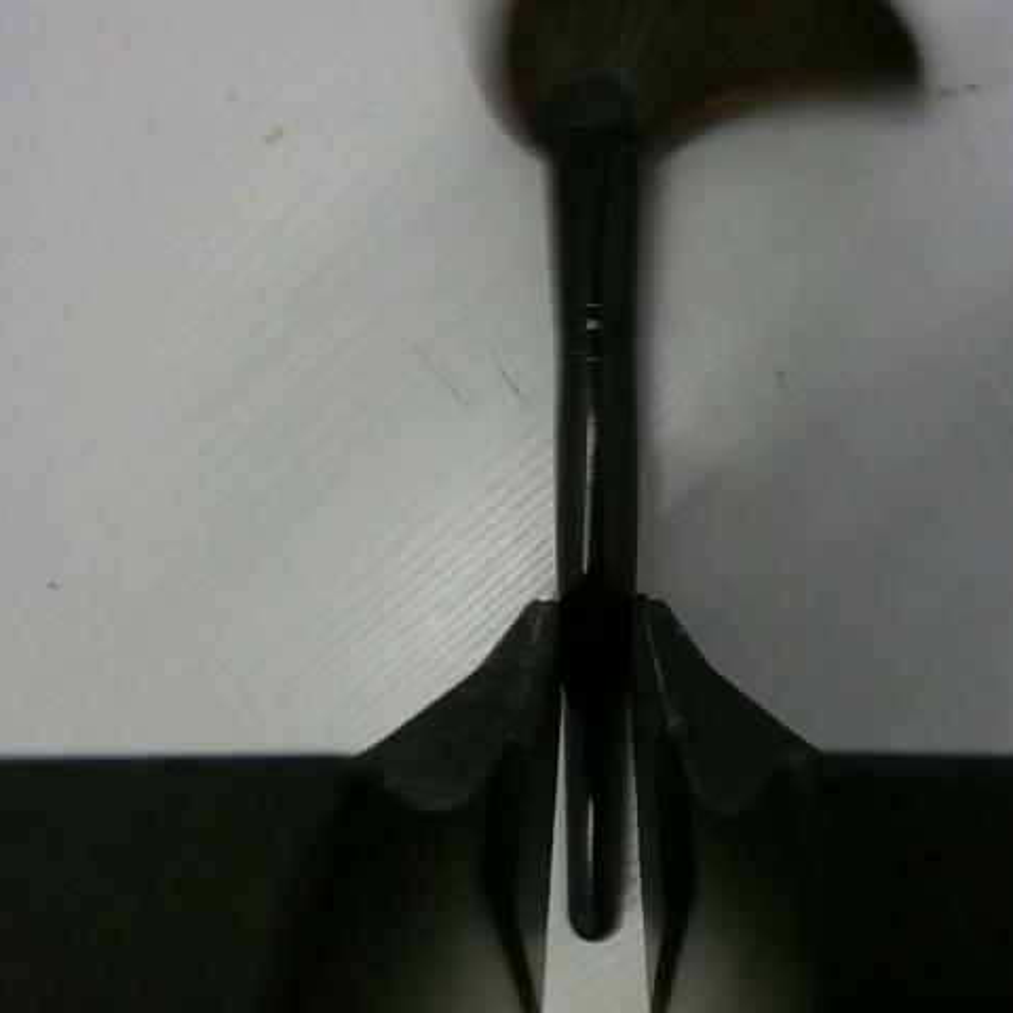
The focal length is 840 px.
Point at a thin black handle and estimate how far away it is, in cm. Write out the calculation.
Position in the image: (591, 142)
Opposite edges: (592, 83), (609, 931)
Span in the image = sqrt((609 - 592)^2 + (931 - 83)^2) = 848 px
Actual span: about 15.1 cm
Distance = focal length * actual span / span in the image = 840 * 15.1 / 848 = 15.0 cm
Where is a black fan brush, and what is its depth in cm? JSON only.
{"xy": [606, 79], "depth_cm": 13.9}
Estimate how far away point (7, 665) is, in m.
0.178
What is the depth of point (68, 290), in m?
0.165
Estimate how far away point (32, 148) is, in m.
0.163
